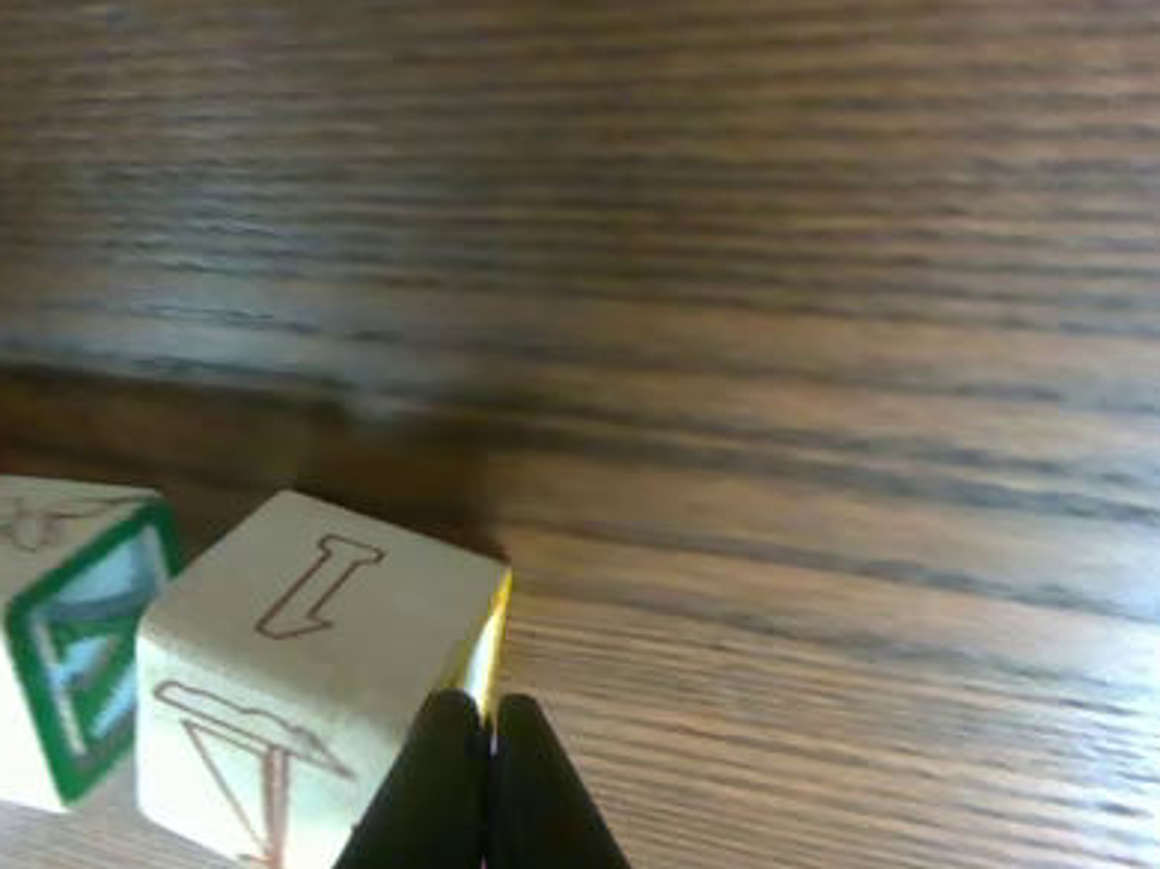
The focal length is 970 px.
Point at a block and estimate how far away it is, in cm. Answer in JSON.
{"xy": [331, 614], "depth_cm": 10.1}
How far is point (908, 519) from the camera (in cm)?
9.6
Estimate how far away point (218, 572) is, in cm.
10.6
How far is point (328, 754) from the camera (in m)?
0.093
